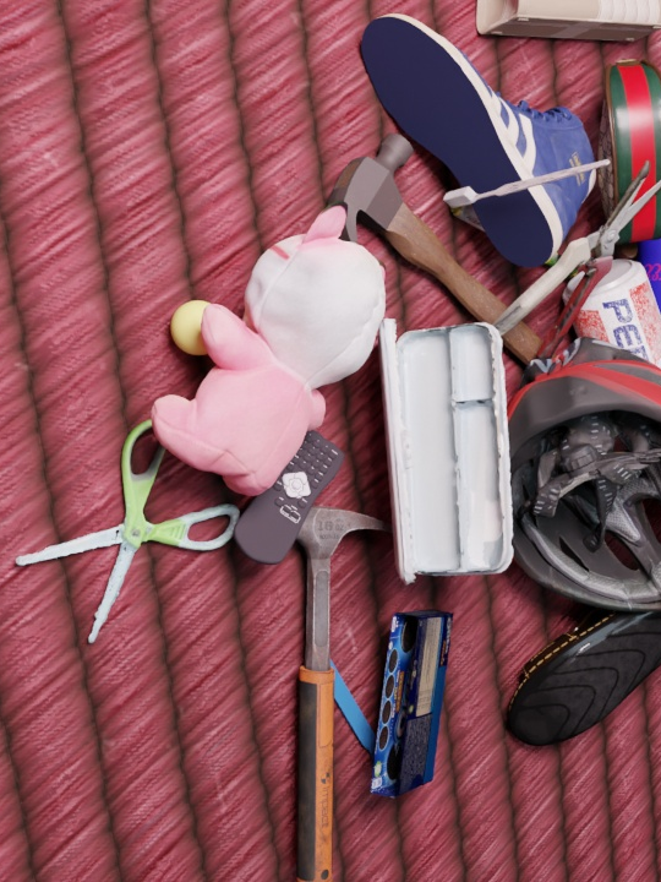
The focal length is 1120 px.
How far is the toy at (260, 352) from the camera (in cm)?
81.9
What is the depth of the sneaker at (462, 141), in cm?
92.9
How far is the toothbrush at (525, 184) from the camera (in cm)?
85.4
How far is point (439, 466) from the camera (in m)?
0.824
